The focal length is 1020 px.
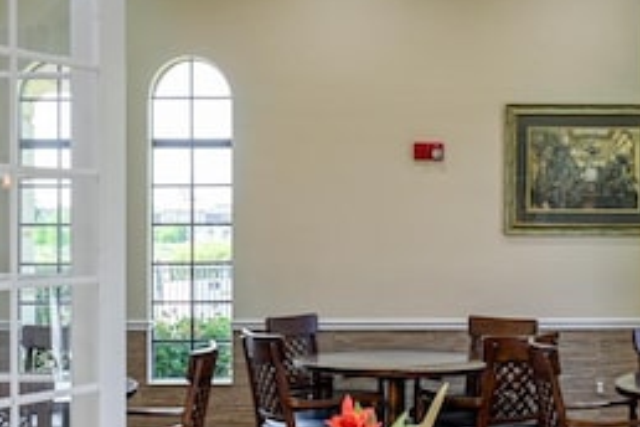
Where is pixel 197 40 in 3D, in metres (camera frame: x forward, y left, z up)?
(7.55, 0.88, 1.22)

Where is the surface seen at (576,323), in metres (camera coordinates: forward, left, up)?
(7.38, -1.86, -0.81)

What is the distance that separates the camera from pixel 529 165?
24.5ft

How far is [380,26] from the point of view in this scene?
7.55 m

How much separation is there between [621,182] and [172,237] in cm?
330

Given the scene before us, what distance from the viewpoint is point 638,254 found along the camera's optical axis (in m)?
7.45

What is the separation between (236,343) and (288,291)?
53 centimetres

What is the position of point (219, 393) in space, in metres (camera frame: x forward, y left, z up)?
(7.29, 0.73, -1.30)

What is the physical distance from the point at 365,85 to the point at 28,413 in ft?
16.2

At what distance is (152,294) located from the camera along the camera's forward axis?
7445mm

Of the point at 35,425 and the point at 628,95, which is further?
the point at 628,95

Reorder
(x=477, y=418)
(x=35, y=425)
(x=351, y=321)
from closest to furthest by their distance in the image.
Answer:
(x=35, y=425) → (x=477, y=418) → (x=351, y=321)

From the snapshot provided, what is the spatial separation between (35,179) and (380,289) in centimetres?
461

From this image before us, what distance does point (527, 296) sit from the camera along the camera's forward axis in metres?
7.38

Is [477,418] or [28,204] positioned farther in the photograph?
[477,418]

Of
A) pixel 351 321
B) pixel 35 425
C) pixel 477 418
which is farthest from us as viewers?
pixel 351 321

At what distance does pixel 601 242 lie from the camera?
7452 millimetres

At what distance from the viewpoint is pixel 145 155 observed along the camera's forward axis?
753cm

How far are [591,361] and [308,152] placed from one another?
8.33 ft

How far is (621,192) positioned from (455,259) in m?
1.32

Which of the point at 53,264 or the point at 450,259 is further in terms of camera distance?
the point at 450,259

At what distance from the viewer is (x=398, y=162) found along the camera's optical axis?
7426mm

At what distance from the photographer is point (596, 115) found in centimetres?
755
